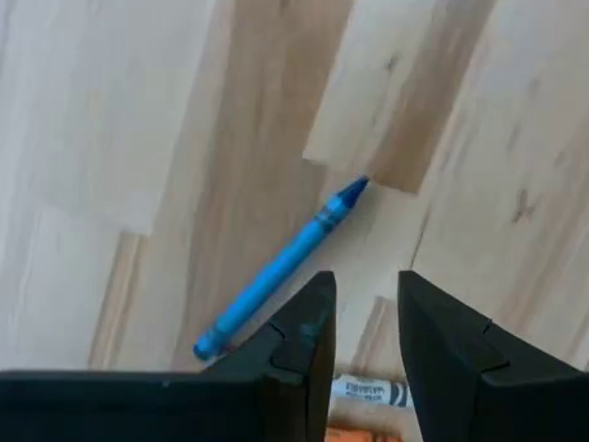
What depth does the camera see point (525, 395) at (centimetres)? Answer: About 4.6 cm.
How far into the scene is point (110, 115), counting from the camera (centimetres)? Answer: About 15.2 cm.
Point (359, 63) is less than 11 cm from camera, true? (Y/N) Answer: N.
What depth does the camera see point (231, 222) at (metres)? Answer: About 0.155 m.
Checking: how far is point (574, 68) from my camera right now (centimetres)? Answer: About 13.2 cm.
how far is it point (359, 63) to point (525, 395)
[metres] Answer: About 0.120 m.
